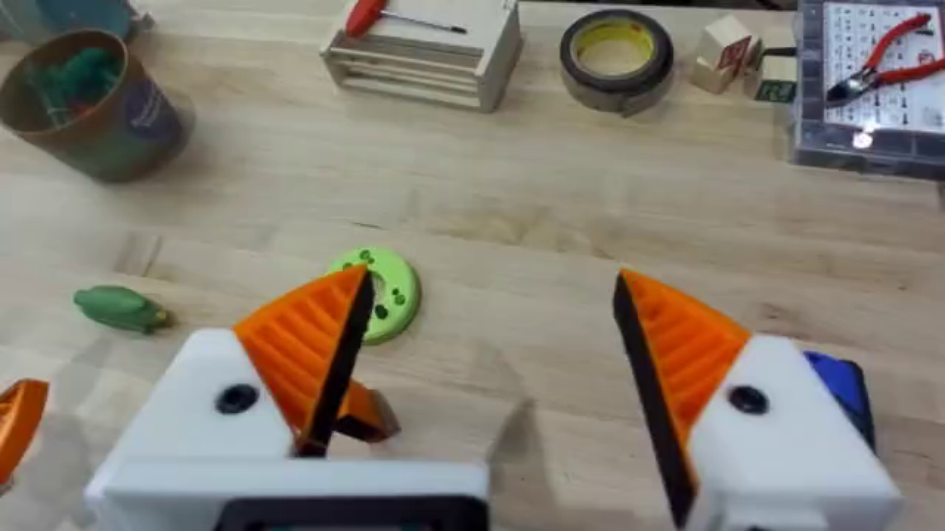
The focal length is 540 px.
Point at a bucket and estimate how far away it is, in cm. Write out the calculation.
Position in the image: (115, 140)
Opposite edges: (43, 149), (144, 69)
Apparent size = sqrt((144 - 43)**2 + (149 - 69)**2) = 129 px
Real size ~ 12.0 cm
Depth = focal length * real size / apparent size = 540 * 12.0 / 129 = 50.2 cm
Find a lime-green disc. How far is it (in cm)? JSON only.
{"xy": [394, 279], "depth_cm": 46.9}
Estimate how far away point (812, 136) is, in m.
0.457
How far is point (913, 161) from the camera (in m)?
0.439
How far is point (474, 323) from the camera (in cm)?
46.2
